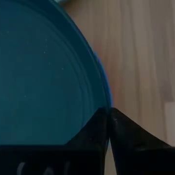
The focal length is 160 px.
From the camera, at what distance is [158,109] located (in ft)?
0.641

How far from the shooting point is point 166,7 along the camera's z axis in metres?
0.187

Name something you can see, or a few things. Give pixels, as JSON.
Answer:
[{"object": "blue plate", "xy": [79, 73]}]

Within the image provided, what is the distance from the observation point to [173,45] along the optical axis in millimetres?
187

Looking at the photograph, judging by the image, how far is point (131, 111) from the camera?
0.670 ft

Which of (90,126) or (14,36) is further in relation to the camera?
(14,36)

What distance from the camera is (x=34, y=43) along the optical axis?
130 mm

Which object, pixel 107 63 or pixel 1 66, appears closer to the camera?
pixel 1 66

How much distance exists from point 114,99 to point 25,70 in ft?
0.389

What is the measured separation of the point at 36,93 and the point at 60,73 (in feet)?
0.091

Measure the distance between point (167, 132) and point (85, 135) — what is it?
0.547 ft

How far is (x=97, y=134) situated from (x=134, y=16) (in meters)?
0.179

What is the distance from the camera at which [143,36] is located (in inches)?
7.70

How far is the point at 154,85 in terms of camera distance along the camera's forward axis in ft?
0.640

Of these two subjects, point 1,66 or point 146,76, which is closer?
point 1,66

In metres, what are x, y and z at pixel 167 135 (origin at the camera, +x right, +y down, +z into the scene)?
(0.103, 0.061, 0.194)

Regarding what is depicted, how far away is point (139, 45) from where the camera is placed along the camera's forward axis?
0.198m

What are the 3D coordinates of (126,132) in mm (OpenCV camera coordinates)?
(17, 20, 70)
